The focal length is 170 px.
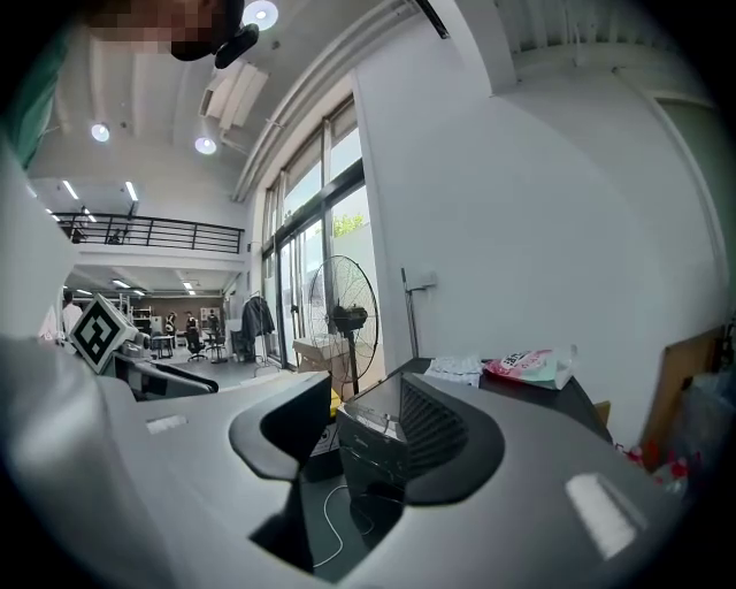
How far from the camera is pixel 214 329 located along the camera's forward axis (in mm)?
3951

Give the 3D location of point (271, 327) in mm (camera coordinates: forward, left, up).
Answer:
(2969, 1727, -742)

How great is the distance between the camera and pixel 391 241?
115.3cm

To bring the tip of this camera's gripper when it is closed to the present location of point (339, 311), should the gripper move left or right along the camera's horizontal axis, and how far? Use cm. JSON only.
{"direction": "left", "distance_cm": 14.8}

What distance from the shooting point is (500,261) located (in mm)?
726

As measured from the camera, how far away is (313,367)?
1.434 metres

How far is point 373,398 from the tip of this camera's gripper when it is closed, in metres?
0.435

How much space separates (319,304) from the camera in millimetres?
2153

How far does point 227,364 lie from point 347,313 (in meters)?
3.888

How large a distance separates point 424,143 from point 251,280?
3.808 m

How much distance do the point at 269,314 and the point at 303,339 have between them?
1.801 metres

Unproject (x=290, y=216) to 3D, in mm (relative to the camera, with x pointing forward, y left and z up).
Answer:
(2550, 1192, 1129)

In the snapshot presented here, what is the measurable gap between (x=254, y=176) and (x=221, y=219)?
4.605 feet

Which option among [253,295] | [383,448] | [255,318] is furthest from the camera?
[253,295]

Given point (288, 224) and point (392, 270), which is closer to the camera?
point (392, 270)

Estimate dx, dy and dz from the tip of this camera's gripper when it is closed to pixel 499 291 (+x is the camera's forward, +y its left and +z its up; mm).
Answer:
(625, -669, 32)

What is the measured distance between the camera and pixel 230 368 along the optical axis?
9.118 ft

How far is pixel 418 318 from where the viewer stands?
1026 mm

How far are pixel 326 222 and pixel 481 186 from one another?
1.714 metres

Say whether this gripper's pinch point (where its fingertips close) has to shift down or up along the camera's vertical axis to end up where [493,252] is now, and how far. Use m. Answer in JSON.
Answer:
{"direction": "up", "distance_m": 0.228}

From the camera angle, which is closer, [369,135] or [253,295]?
[369,135]

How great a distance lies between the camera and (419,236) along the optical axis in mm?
1021

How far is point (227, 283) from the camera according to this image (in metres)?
4.698

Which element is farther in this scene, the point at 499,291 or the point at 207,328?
the point at 207,328

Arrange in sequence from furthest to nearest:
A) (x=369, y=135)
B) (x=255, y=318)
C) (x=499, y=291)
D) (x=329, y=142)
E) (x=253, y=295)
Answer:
(x=253, y=295), (x=255, y=318), (x=329, y=142), (x=369, y=135), (x=499, y=291)

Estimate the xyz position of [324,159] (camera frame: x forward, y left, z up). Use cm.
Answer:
(209.0, 56.2, 179.8)

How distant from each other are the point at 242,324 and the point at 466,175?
3.631 m
